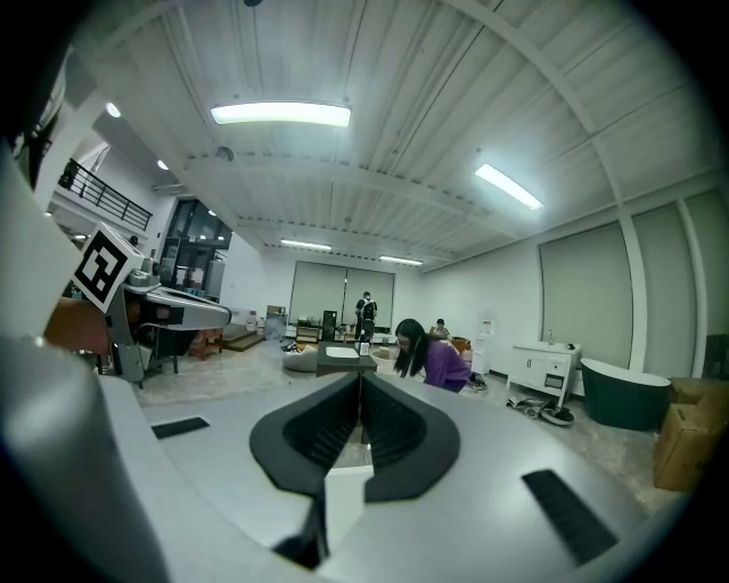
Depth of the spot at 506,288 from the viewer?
113.6 in.
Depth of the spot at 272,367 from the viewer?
105.8 in.
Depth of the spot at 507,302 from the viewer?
111.5 in.
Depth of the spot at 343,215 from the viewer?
121.3 in.
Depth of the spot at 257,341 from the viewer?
155.9 in.
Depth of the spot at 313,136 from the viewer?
55.7 in.
